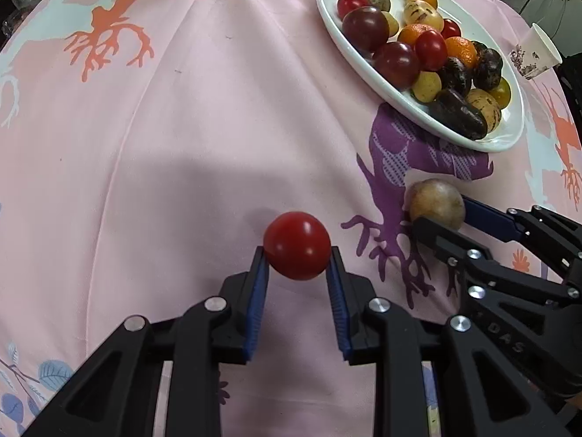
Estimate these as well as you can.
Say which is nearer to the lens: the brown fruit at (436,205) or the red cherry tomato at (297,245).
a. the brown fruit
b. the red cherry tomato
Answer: b
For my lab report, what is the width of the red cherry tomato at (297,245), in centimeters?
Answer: 3.0 centimeters
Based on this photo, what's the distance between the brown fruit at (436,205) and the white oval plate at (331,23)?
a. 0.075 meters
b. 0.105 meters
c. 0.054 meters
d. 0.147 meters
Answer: d
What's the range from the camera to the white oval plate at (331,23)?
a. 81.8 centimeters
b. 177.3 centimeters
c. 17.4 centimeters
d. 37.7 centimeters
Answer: c
